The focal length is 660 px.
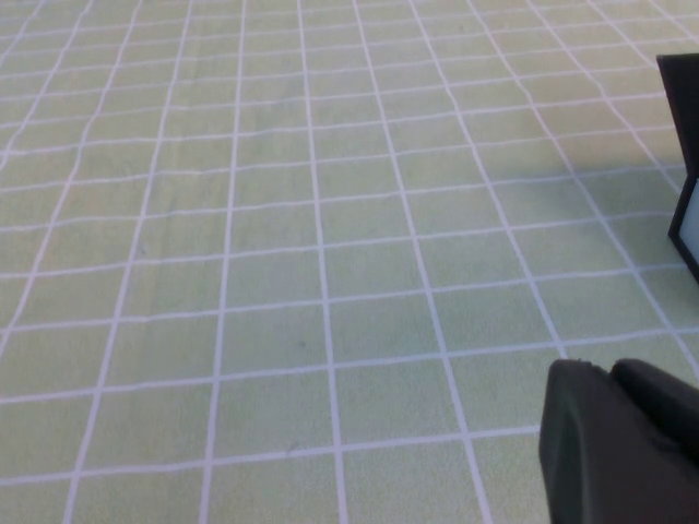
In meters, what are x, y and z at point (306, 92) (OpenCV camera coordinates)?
(-0.027, -0.124, 0.457)

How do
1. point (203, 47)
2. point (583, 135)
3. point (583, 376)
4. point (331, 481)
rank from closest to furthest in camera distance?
point (583, 376) < point (331, 481) < point (583, 135) < point (203, 47)

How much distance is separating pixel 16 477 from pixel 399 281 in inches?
7.01

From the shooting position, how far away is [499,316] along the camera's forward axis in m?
0.294

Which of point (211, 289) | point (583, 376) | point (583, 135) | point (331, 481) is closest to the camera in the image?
point (583, 376)

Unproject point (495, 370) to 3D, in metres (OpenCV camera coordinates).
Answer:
(0.062, 0.041, 0.272)

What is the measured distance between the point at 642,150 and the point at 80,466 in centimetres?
33.4

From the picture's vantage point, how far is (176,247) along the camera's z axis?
13.45 inches

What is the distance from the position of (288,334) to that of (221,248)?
73mm

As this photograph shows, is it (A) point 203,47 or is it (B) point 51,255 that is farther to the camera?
(A) point 203,47

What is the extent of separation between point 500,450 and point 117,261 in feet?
0.683

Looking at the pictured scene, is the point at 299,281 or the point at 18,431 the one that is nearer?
the point at 18,431

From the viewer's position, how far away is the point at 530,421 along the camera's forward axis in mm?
253

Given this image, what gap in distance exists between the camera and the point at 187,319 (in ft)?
0.996

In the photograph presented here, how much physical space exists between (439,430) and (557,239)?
0.425ft

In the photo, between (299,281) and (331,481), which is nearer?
(331,481)

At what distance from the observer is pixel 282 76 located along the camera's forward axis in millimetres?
477

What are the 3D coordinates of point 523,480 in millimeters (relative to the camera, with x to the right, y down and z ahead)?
(63, 75, 235)

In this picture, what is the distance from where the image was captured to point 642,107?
0.417 m

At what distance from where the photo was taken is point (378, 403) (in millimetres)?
263

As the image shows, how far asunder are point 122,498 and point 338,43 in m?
0.383

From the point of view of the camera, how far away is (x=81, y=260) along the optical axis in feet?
1.110

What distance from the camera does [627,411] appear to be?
0.092 metres
